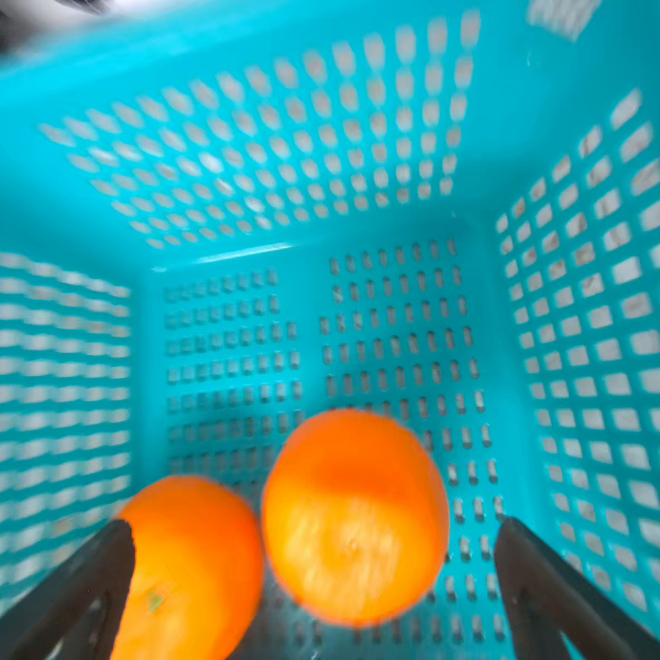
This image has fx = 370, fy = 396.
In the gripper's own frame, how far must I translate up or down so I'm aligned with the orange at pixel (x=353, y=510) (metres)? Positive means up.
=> -0.020
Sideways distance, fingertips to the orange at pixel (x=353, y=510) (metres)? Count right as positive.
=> +0.012
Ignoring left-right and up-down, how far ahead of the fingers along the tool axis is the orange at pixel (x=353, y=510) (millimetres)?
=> 25
